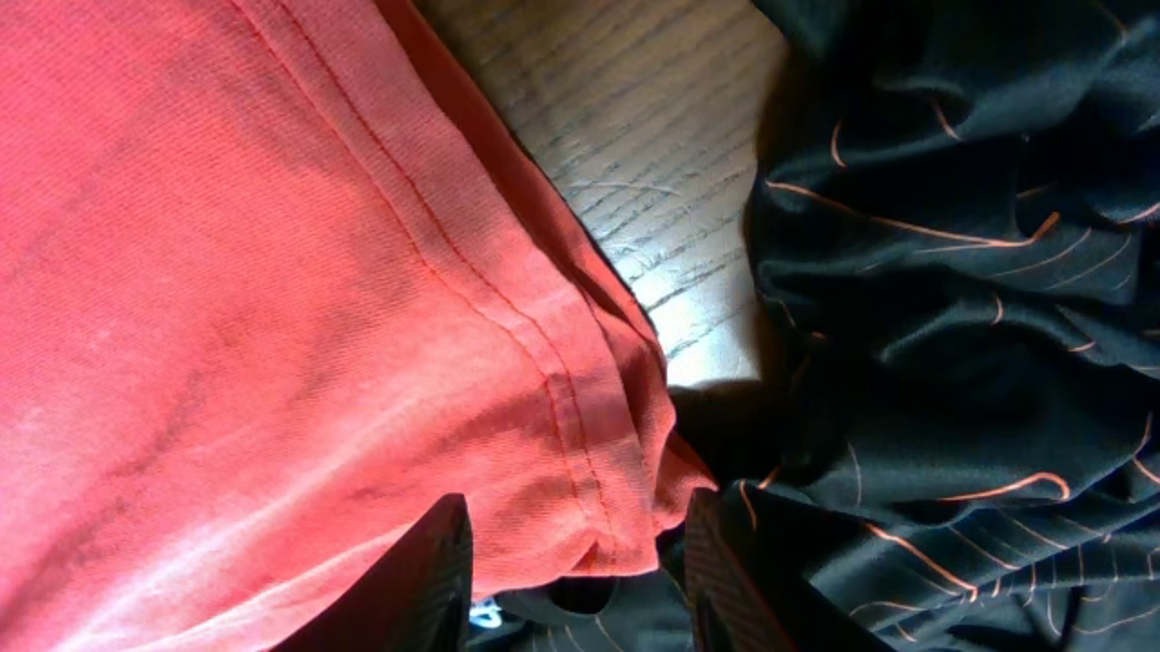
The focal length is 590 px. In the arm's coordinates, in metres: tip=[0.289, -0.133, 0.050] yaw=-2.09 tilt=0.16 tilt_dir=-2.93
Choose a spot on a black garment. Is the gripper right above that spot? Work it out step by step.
Black garment: pixel (956, 191)
Spot straight below the gripper: (552, 364)
Error right in the picture ≈ 0.075 m
Error up in the picture ≈ 0.043 m
Picture right, in the arm's axes = (cos(yaw), sin(yaw)) = (cos(-2.09), sin(-2.09)) = (-0.496, -0.868)
Picture up, in the arm's axes = (-sin(yaw), cos(yaw)) = (0.868, -0.496)
Move = error right · picture right + error up · picture up = 0.075 · (-0.496, -0.868) + 0.043 · (0.868, -0.496) = (0.000, -0.086) m
New position = tip + move = (0.289, -0.133) + (0.000, -0.086) = (0.289, -0.219) m
Length of the move = √(0.000² + (-0.086)²) = 0.086 m
Lined up (within 0.02 m)? 0.086 ≥ 0.02, so no
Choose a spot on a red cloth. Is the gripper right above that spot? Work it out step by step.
Red cloth: pixel (328, 337)
Spot straight below the gripper: (552, 364)
Error right in the picture ≈ -0.051 m
Error up in the picture ≈ 0.005 m
Picture right, in the arm's axes = (cos(yaw), sin(yaw)) = (cos(-2.09), sin(-2.09)) = (-0.496, -0.868)
Picture up, in the arm's axes = (-sin(yaw), cos(yaw)) = (0.868, -0.496)
Move = error right · picture right + error up · picture up = -0.051 · (-0.496, -0.868) + 0.005 · (0.868, -0.496) = (0.030, 0.042) m
New position = tip + move = (0.289, -0.133) + (0.030, 0.042) = (0.319, -0.091) m
Length of the move = √(0.030² + 0.042²) = 0.052 m
Lined up (within 0.02 m)? 0.052 ≥ 0.02, so no
